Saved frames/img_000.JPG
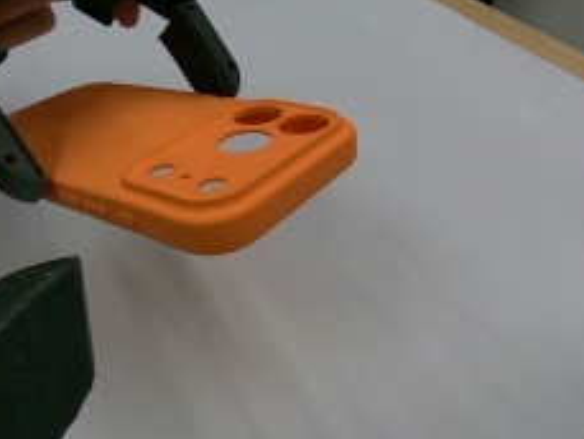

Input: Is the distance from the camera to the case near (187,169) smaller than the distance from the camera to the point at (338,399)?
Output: yes
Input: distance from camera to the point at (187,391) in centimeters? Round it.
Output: Close to 23cm.
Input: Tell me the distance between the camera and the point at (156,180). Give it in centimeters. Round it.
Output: Approximately 16cm.
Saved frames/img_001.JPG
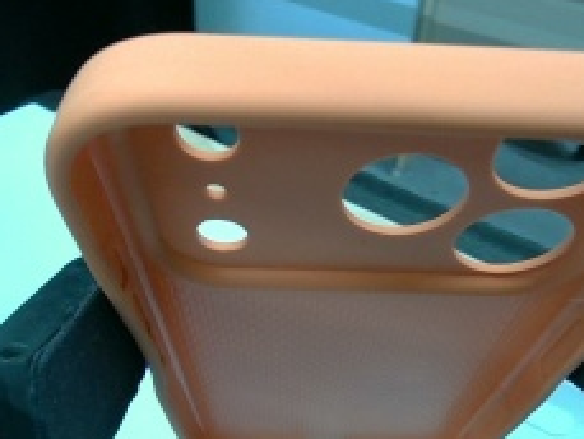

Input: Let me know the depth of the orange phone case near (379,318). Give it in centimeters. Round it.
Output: 9cm.
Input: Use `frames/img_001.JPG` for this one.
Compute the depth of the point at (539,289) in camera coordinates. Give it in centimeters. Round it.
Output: 8cm from the camera.
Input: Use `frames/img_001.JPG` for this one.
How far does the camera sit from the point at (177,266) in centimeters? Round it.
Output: 8cm from the camera.
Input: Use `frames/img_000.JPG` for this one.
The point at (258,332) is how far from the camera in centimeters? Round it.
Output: 25cm from the camera.
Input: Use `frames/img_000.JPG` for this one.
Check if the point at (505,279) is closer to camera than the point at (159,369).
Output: no
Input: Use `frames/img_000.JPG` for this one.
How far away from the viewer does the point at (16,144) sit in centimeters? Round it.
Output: 17cm from the camera.
